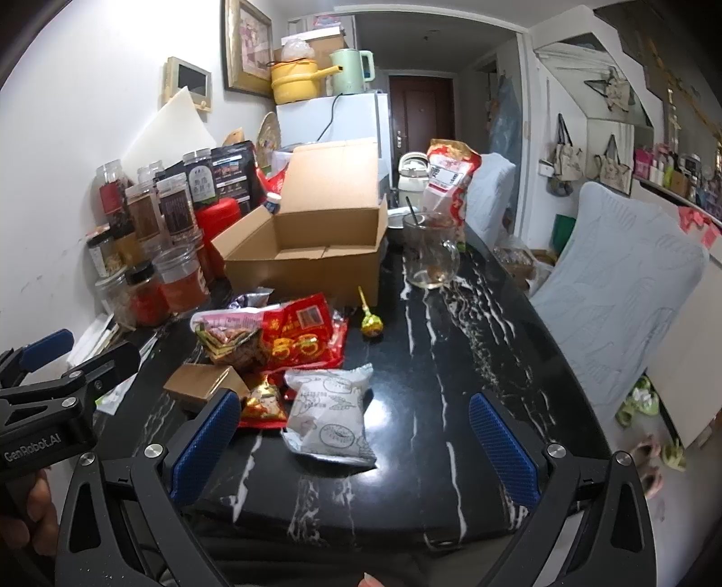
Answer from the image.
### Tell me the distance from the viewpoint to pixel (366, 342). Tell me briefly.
35.2 cm from the camera.

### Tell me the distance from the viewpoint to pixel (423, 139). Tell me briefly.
338.6 cm from the camera.

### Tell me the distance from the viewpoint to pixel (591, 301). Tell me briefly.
49.5 cm from the camera.

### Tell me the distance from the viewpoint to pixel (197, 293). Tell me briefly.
42.2 cm from the camera.

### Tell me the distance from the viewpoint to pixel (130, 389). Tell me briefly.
28.7 cm from the camera.

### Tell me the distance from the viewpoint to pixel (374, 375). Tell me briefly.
30.6 cm from the camera.

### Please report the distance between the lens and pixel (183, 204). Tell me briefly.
Estimated at 40.0 cm.

